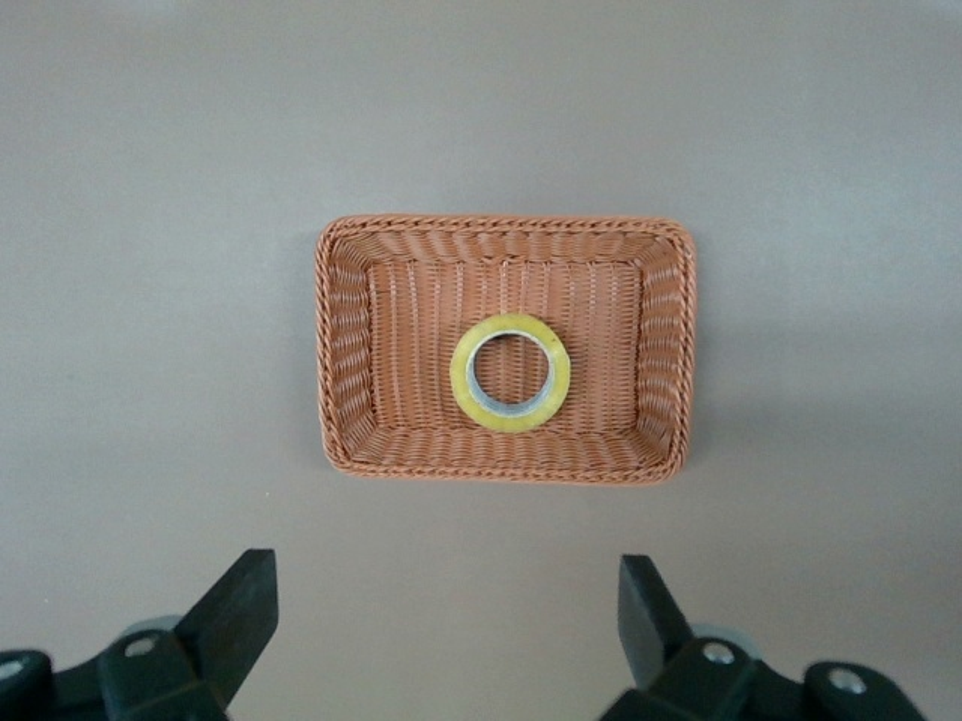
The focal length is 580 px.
**Question:** Would the gripper need to open less wide for the basket at pixel x=406, y=281 than for the tape?
**Answer:** No

**Question:** For a close-range photo scan at the same distance, which of the basket at pixel x=406, y=281 or the tape would take more shots to cover completely?
**Answer:** The basket

